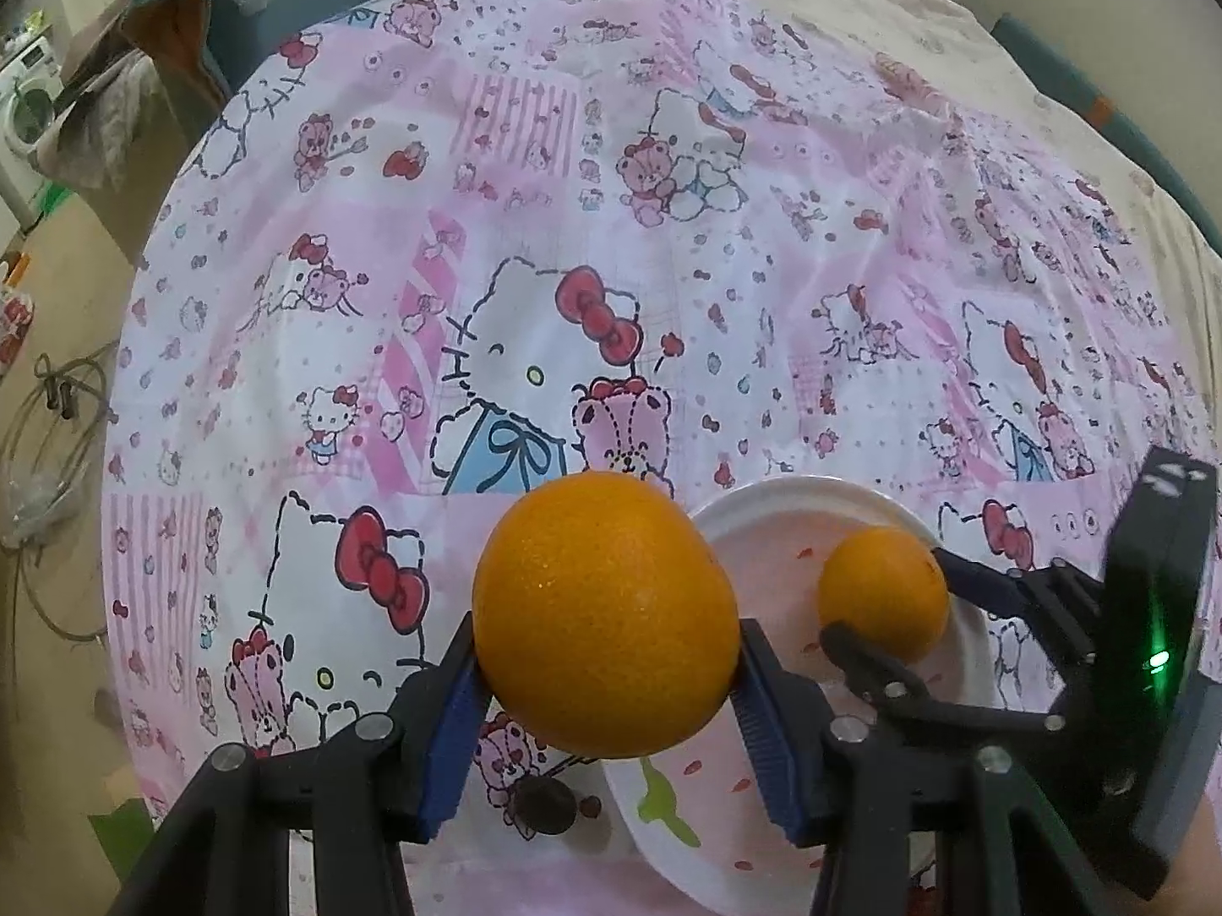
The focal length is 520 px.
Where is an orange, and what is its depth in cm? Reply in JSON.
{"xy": [604, 611], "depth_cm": 8.5}
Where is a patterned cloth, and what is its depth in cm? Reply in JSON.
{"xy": [520, 222], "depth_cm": 26.5}
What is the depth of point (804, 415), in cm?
25.8
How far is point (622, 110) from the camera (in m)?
0.304
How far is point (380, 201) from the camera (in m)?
0.239
